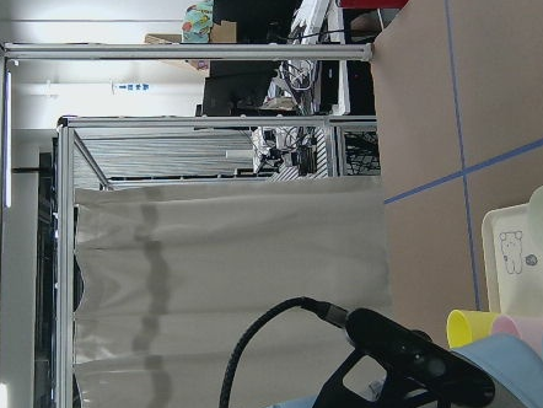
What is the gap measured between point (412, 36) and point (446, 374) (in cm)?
94.6

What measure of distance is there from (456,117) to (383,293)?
105.9cm

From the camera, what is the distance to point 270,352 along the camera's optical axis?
74.62 inches

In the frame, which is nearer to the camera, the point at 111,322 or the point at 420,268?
the point at 420,268

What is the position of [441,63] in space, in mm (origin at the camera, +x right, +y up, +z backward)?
(320, 266, -1093)

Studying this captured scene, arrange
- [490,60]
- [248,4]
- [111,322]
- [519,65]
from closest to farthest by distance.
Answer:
[519,65] → [490,60] → [111,322] → [248,4]

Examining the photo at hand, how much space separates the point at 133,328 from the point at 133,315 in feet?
0.144

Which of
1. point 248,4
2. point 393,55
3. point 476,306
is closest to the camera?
point 476,306

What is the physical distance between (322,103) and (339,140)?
185mm

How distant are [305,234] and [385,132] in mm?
664

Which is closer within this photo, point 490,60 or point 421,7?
point 490,60

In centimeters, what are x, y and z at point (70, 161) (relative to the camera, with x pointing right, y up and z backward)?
(-70.1, 14.8, -193.6)

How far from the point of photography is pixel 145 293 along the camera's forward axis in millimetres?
1886

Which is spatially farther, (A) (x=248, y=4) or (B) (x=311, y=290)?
(A) (x=248, y=4)

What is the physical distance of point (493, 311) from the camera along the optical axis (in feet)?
3.054

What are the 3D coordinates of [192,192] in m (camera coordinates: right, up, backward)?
(-0.273, 0.040, -1.939)

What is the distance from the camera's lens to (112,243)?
1883 millimetres

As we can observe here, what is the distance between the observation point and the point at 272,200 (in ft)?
6.451

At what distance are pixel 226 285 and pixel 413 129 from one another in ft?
3.066

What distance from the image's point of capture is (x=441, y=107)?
3.609 ft

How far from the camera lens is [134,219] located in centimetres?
190.0

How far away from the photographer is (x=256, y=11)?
2.195 metres

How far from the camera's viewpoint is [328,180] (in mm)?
2006
